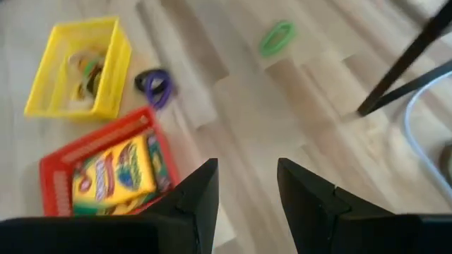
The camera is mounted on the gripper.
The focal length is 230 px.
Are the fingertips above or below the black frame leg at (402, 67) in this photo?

below

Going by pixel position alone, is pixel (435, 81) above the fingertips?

yes

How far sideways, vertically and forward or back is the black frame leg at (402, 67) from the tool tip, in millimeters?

right by 126 millimeters; up by 37 millimeters; forward by 91 millimeters

